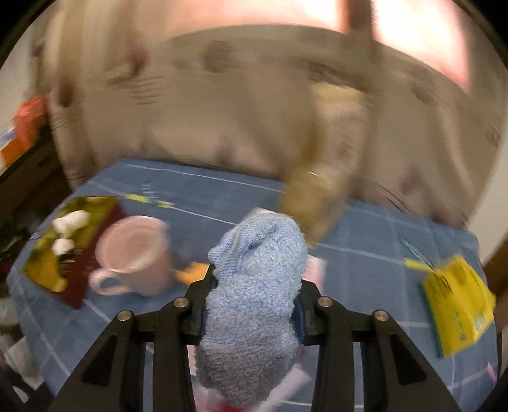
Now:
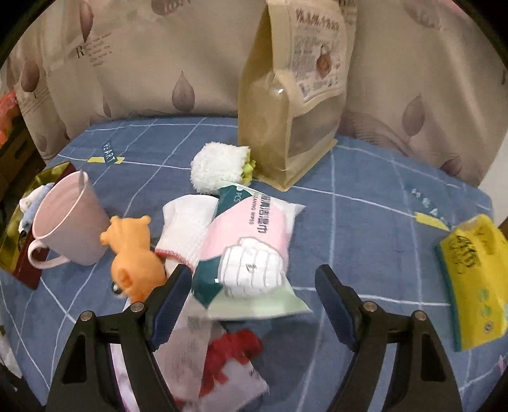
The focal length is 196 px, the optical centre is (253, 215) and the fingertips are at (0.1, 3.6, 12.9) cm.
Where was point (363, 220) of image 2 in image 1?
[363, 267]
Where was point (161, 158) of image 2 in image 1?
[207, 210]
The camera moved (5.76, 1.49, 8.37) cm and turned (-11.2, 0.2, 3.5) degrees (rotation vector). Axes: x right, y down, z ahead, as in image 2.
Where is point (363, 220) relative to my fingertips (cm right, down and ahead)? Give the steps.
Match in image 1: (363, 267)
Lens distortion: too large to triangulate
Depth ≈ 20.3 cm
Right of the camera ≈ 13.0 cm
Down from the camera ≈ 0.6 cm
Offset = (right, down, depth) - fingertips = (13.0, 0.6, 20.3) - (0.1, 3.6, 12.9) = (12.9, -3.0, 7.4) cm
Is that point where the fingertips would close? no
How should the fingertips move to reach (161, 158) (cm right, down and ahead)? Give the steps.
Match in image 1: (207, 210)
Lens distortion: too large to triangulate
Depth ≈ 28.1 cm
Right of the camera ≈ -14.8 cm
Down from the camera ≈ -9.2 cm
Offset = (right, down, depth) - fingertips = (-14.8, -9.2, 28.1) - (0.1, 3.6, 12.9) = (-14.9, -12.8, 15.2) cm
Is that point where the fingertips would close? no
